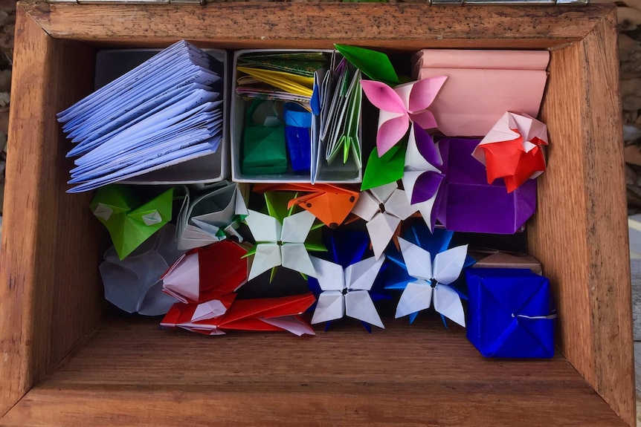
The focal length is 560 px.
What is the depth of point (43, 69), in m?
0.221
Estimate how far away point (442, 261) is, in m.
0.245
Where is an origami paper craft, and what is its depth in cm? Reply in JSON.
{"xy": [244, 315], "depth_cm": 25.1}
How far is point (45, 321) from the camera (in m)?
0.224
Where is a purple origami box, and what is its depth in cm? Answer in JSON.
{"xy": [479, 194], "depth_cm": 24.8}
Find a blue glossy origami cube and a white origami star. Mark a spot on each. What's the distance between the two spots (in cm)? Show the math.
Blue glossy origami cube: at (509, 313), depth: about 23.2 cm
White origami star: at (432, 281), depth: about 24.6 cm
Gap across the image: about 3.2 cm
Depth gap = 24.6 - 23.2 = 1.4 cm
Distance = sqrt(gap across the image^2 + depth gap^2) = sqrt(3.2^2 + 1.4^2) = 3.5 cm
